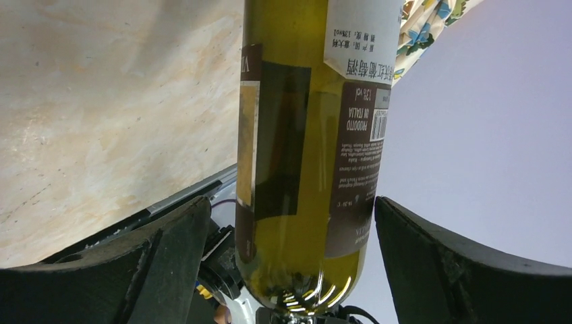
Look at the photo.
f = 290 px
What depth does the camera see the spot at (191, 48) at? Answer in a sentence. Judging by eye, the spot at (191, 48) is 0.181 meters from the camera.
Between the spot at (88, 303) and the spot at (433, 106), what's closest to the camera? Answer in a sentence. Comparing how far the spot at (88, 303) and the spot at (433, 106) are from the camera, the nearer is the spot at (88, 303).
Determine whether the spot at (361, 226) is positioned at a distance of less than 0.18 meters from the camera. Yes.
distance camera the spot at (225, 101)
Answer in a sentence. From the viewpoint of this photo, the spot at (225, 101) is 0.284 meters away.
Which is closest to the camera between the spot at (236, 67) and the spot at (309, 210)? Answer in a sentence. Between the spot at (309, 210) and the spot at (236, 67), the nearer to the camera turns out to be the spot at (309, 210).
